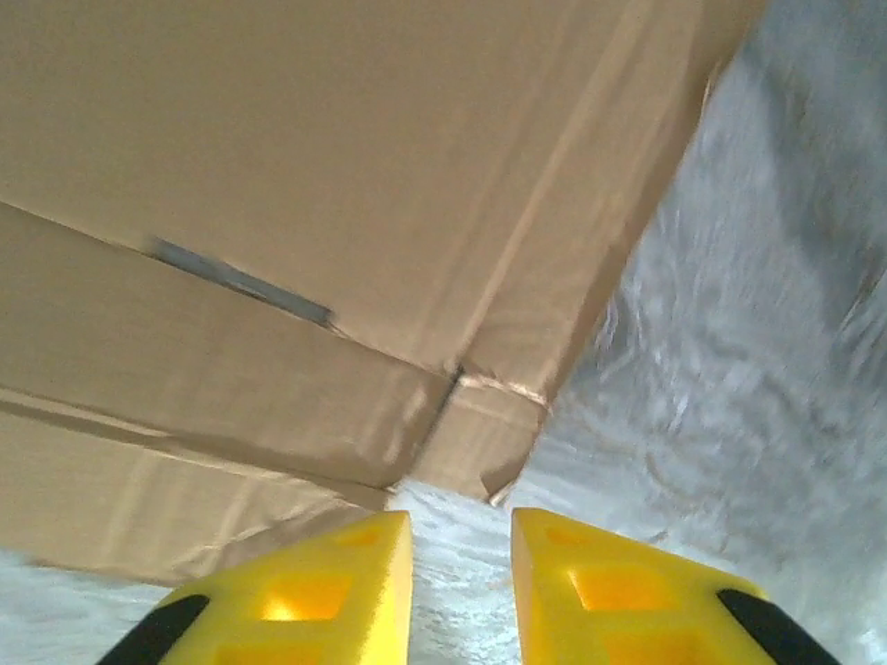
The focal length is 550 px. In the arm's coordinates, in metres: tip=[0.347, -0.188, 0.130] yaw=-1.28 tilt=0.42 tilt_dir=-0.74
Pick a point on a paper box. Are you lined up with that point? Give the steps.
Paper box: pixel (319, 180)
Going straight down, the gripper lands at: (347, 366)
Offset right in the image ≈ -0.006 m
Offset up in the image ≈ 0.062 m
Image right, in the arm's axes = (cos(yaw), sin(yaw)) = (cos(-1.28), sin(-1.28)) = (0.287, -0.958)
Image up, in the arm's axes = (-sin(yaw), cos(yaw)) = (0.958, 0.287)
Move = offset right × image right + offset up × image up = -0.006 × (0.287, -0.958) + 0.062 × (0.958, 0.287) = (0.058, 0.024) m
New position = tip + move = (0.347, -0.188) + (0.058, 0.024) = (0.405, -0.164) m
Distance to move = √(0.058² + 0.024²) = 0.063 m
Lined up (within 0.02 m)? 0.063 ≥ 0.02, so no
